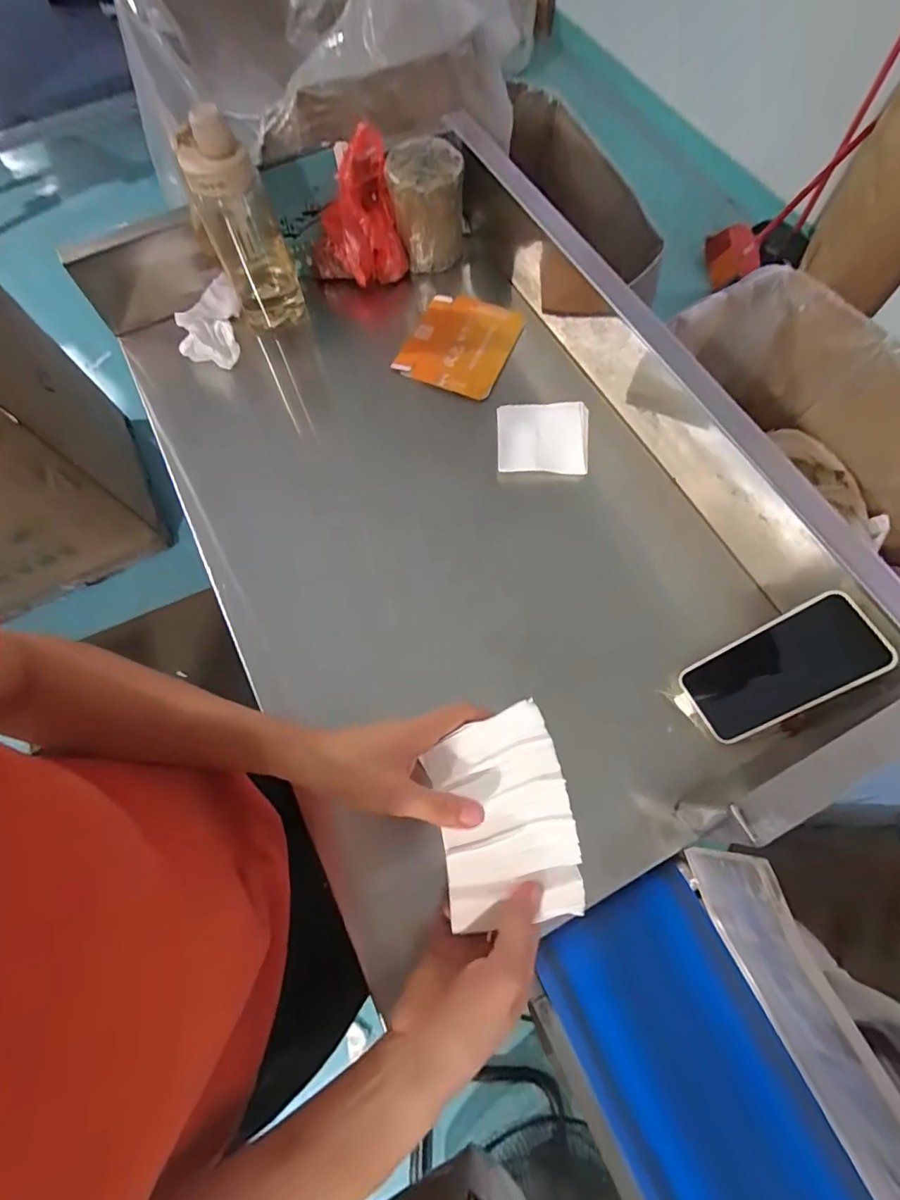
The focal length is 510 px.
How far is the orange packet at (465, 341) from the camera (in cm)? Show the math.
Endpoints: (479, 298), (433, 387)
Real size: about 12.7 cm
Size in pixels = sqrt((479 - 433)^2 + (387 - 298)^2) = 100 px
Distance = focal length * real size / size in pixels = 510 * 12.7 / 100 = 64.8 cm
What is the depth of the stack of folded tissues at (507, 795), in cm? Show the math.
Endpoints: (504, 709), (545, 932)
Real size: about 16.8 cm
Size in pixels = sqrt((545 - 504)^2 + (932 - 709)^2) = 227 px
Distance = focal length * real size / size in pixels = 510 * 16.8 / 227 = 37.7 cm
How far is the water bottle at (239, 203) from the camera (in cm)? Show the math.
Endpoints: (194, 108), (284, 326)
Real size: about 27.1 cm
Size in pixels = sqrt((284 - 194)^2 + (326 - 108)^2) = 236 px
Distance = focal length * real size / size in pixels = 510 * 27.1 / 236 = 58.6 cm
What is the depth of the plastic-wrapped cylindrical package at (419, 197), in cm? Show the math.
Endpoints: (424, 136), (424, 274)
Real size: about 17.8 cm
Size in pixels = 274 - 136 = 138 px
Distance = focal length * real size / size in pixels = 510 * 17.8 / 138 = 65.8 cm
